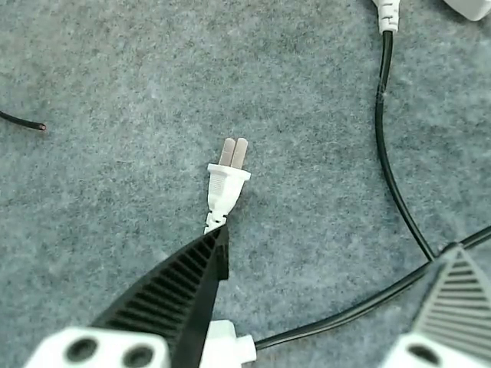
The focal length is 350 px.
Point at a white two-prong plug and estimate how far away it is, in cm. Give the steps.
Pixel: (227, 175)
Edges: (226, 215), (231, 138)
Size in the image = sqrt((231 - 226)^2 + (215 - 138)^2) = 77 px
True size ≈ 4.0 cm
Depth = focal length * true size / size in the image = 350 * 4.0 / 77 = 18.2 cm
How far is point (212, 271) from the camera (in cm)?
11.1
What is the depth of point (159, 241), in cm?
18.1
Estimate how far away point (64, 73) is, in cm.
20.8
